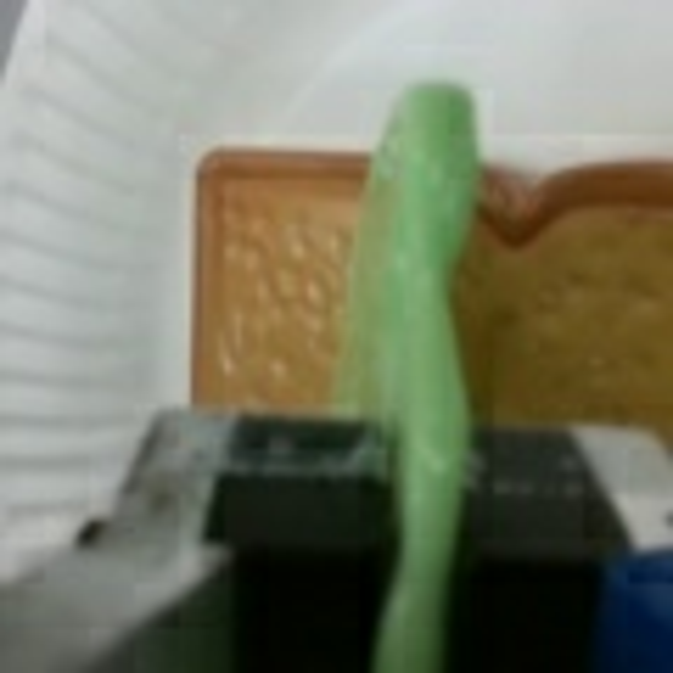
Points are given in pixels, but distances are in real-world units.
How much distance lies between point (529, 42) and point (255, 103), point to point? about 1.8 inches
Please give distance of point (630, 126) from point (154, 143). about 3.1 inches
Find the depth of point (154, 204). about 5.9 inches
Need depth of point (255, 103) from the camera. about 5.4 inches
